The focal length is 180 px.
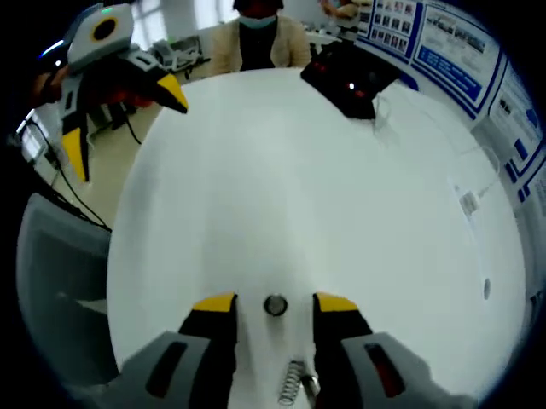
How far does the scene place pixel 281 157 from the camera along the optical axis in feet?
0.747

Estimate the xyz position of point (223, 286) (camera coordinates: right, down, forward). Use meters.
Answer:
(-0.049, 0.072, 0.155)

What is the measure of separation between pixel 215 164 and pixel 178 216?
0.084m

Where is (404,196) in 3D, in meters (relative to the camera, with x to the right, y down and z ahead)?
(0.178, -0.020, 0.200)

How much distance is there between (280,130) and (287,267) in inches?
7.80

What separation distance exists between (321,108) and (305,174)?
0.173m

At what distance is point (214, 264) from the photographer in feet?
0.540

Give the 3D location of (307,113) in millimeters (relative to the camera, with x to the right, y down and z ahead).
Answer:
(56, -172, 280)

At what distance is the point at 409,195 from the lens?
20.1 cm

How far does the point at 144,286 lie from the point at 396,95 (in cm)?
72.6

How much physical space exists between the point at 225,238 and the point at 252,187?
66 mm

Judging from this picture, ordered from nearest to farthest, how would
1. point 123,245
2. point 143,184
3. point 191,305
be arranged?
1. point 191,305
2. point 123,245
3. point 143,184

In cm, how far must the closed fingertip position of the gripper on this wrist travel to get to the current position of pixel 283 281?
3.2

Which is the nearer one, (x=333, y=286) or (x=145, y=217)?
(x=333, y=286)

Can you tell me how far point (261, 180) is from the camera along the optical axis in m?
0.210

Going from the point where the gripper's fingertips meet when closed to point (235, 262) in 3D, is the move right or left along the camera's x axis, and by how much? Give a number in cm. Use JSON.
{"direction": "left", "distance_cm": 4.4}

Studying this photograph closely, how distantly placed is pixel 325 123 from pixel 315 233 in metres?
0.194

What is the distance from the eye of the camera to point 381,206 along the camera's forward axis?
193 mm

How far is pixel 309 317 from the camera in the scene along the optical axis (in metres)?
0.141

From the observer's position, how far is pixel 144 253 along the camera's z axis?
0.546 feet

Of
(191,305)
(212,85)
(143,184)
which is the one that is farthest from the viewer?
(212,85)

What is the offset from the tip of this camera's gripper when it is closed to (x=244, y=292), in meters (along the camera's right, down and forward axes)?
(-0.033, 0.014, 0.027)

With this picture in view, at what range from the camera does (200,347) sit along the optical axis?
0.166 ft

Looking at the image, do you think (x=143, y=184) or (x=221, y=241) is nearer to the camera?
(x=221, y=241)

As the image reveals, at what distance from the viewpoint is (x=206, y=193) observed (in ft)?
0.664

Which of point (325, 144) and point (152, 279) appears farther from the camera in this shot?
point (325, 144)

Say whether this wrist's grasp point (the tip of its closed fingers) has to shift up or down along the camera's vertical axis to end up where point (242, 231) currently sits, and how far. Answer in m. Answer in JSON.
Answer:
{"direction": "up", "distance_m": 0.041}
